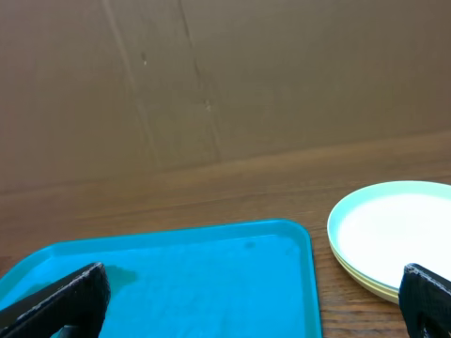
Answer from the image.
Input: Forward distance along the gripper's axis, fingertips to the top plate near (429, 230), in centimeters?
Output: 21.2 centimeters.
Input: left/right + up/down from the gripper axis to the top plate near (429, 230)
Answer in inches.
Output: Right by 7.8 inches, then down by 5.3 inches.
